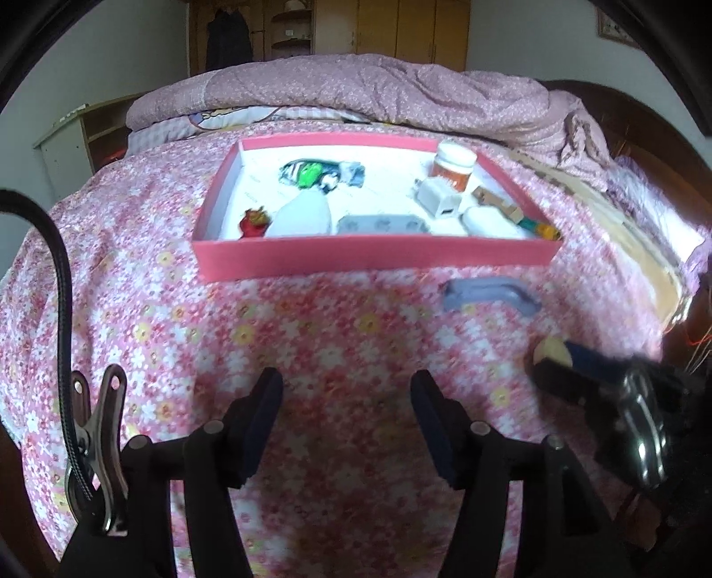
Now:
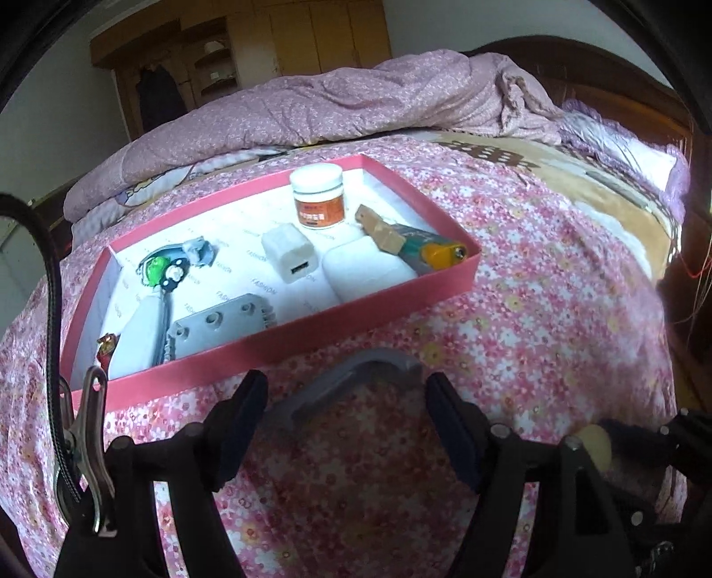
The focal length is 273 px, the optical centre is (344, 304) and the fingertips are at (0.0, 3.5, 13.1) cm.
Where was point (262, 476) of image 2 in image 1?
[435, 344]
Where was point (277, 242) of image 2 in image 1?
[440, 187]
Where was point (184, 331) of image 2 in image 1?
[354, 226]
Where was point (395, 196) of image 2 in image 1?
[501, 189]
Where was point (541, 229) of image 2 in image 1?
[590, 246]
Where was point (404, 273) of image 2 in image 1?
[523, 236]
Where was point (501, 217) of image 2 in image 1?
[566, 229]
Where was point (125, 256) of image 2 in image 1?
[252, 157]
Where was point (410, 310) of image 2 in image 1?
[519, 262]
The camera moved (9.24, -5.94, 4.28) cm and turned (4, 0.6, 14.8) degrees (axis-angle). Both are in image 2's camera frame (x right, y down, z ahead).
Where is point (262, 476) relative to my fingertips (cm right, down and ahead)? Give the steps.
Same point in image 1: (435, 344)
Lens distortion: too large to triangulate
Depth: about 10.2 cm
Right of the camera: about -3.7 cm
Down from the camera: about 7.8 cm
From the fingertips = (right, down, depth) - fingertips = (-3.7, 7.8, 10.2) - (0.0, 3.5, 13.1) = (-3.7, 4.3, -2.9) cm
Between the fingers? no
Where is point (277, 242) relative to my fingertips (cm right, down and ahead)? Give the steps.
Same point in image 1: (440, 187)
Lens distortion: too large to triangulate
Depth: about 16.4 cm
Right of the camera: about -4.2 cm
Down from the camera: about -3.9 cm
From the fingertips = (right, down, depth) - fingertips = (-4.2, -3.9, 16.4) - (0.0, 3.5, 13.1) = (-4.2, -7.4, 3.3) cm
Between the fingers? no
